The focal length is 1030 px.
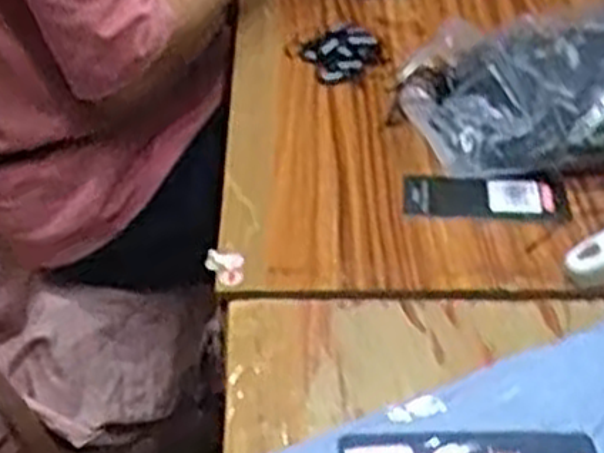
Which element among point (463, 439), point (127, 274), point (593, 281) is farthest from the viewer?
point (127, 274)

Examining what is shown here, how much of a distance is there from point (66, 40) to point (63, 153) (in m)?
0.15

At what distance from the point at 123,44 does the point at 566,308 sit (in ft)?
1.27

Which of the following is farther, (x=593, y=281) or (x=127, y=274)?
(x=127, y=274)

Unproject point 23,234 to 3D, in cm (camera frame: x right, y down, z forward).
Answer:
(-27.1, 0.8, 98.4)

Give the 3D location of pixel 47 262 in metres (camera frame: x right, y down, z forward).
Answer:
(-0.250, 0.036, 0.996)

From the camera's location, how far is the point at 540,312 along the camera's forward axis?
24.13 inches

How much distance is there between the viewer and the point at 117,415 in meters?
1.04

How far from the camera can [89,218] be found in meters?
0.94

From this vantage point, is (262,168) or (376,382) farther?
(262,168)

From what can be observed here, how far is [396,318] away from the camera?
59.7cm

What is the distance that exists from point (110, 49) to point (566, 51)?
33.9 centimetres

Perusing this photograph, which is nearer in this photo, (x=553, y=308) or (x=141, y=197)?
(x=553, y=308)

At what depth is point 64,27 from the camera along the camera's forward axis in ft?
2.54

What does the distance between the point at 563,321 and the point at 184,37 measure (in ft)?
1.38

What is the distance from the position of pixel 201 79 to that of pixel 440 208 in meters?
0.36

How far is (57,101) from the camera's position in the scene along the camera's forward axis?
2.845 feet

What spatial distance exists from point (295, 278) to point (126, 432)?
499 mm

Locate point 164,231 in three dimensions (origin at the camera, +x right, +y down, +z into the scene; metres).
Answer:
(-0.130, 0.005, 0.968)

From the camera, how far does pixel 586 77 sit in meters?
0.74

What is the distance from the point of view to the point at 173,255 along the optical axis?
988 millimetres

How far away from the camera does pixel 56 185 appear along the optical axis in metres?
0.93

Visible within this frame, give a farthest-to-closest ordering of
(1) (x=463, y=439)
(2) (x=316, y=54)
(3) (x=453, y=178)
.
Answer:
(2) (x=316, y=54)
(3) (x=453, y=178)
(1) (x=463, y=439)
